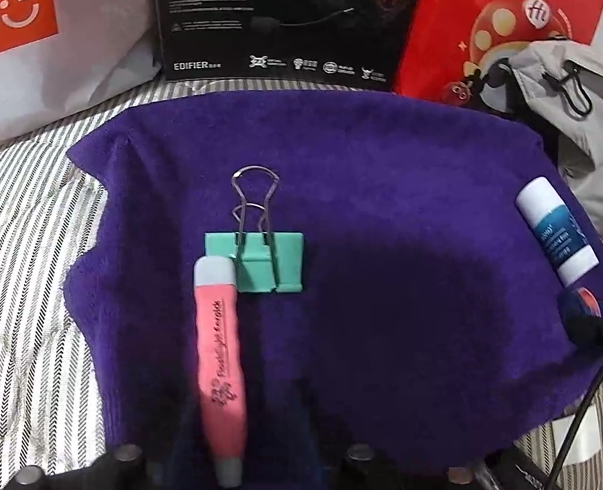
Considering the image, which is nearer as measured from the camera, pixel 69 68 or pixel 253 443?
pixel 253 443

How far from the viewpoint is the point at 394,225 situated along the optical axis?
185 millimetres

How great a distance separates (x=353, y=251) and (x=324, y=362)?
60 mm

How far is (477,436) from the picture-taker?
0.122 metres

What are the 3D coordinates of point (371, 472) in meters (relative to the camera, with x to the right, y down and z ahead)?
(0.019, 0.052, 0.065)

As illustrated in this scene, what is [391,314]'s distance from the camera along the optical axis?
15.2cm

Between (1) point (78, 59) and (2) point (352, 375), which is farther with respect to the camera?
(1) point (78, 59)

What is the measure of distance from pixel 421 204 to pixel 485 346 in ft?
0.305

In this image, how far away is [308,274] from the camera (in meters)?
0.156

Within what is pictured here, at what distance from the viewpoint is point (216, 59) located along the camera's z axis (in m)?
0.251

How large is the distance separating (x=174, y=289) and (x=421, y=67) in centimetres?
28.7

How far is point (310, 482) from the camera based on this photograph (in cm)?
7.0

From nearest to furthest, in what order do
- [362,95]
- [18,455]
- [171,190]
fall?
[18,455]
[171,190]
[362,95]

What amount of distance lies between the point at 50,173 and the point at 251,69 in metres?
0.185

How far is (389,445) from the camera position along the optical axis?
11.6 cm

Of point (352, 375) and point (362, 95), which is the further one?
point (362, 95)

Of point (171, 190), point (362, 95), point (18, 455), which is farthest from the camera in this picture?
point (362, 95)

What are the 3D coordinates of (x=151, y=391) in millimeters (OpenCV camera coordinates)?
(-49, 48, 94)

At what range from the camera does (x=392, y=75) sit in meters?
0.285

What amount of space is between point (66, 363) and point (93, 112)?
0.210 meters

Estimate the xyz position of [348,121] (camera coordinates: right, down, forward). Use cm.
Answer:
(3.3, -8.2, 21.1)

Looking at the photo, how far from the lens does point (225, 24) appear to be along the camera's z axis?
8.89 inches

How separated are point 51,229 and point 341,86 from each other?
26.6 cm
